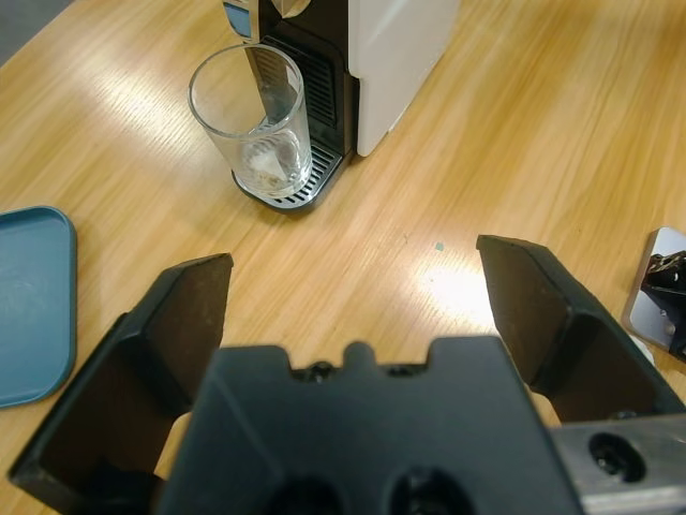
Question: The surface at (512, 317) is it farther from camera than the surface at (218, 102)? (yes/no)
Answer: No

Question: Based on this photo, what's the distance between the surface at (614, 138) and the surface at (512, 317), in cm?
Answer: 35.9 centimetres

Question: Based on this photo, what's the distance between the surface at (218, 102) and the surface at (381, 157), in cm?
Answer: 15.3 centimetres

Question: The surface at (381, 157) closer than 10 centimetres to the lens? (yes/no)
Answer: No

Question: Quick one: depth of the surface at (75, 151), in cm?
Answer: 30.9 centimetres

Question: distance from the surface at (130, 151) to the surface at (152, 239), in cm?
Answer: 9.9 centimetres

